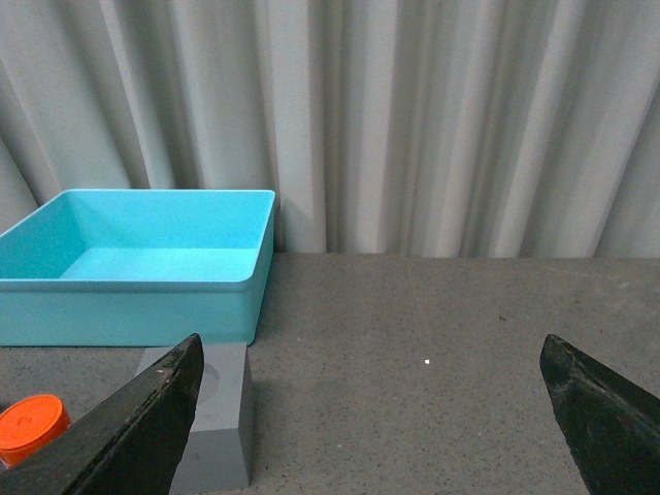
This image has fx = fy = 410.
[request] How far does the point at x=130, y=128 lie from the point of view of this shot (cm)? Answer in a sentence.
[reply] As far as I can tell, the point at x=130, y=128 is 58.9 centimeters from the camera.
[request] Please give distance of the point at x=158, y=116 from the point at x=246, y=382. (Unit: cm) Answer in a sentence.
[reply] The segment joining the point at x=158, y=116 and the point at x=246, y=382 has a length of 41.3 centimeters.
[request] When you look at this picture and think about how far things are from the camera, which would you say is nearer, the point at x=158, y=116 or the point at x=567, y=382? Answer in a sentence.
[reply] For the point at x=158, y=116 versus the point at x=567, y=382, closer to the camera is the point at x=567, y=382.
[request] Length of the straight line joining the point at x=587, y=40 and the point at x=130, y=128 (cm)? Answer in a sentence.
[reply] As the crow flies, the point at x=587, y=40 to the point at x=130, y=128 is 63.3 centimeters.
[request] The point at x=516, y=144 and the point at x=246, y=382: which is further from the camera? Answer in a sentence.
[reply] Comparing how far the point at x=516, y=144 and the point at x=246, y=382 are from the camera, the farther is the point at x=516, y=144.
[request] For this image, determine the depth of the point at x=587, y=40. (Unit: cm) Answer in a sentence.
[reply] The camera is separated from the point at x=587, y=40 by 53.0 centimeters.
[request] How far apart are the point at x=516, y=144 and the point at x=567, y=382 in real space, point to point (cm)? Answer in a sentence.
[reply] distance from the point at x=516, y=144 to the point at x=567, y=382 is roughly 58.0 centimeters
